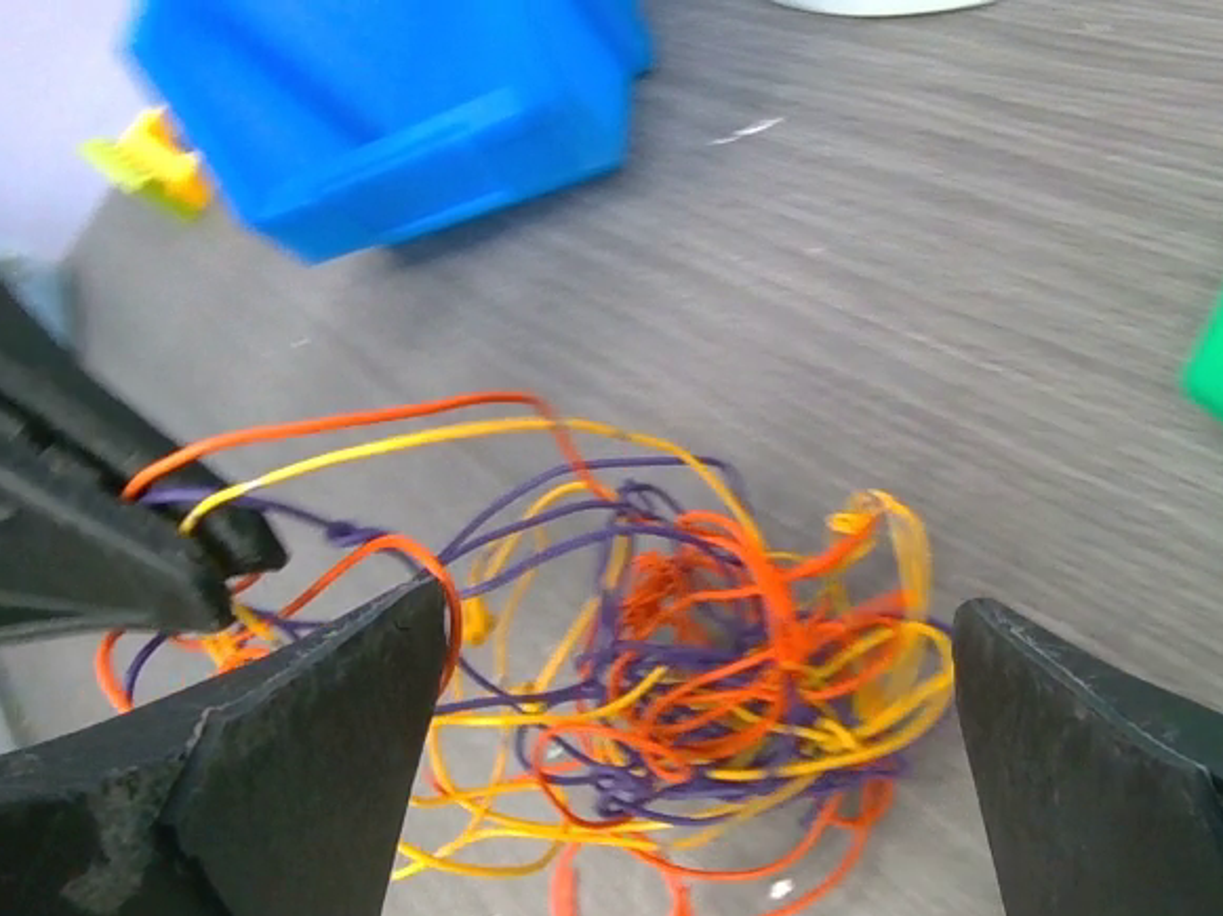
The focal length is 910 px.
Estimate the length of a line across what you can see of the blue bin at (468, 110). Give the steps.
Real span: about 16.1 cm
Edge pixels: (184, 130), (628, 130)
Apparent span = 628 - 184 = 444 px
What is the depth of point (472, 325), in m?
0.351
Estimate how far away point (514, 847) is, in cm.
26.7
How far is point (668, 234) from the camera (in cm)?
31.6
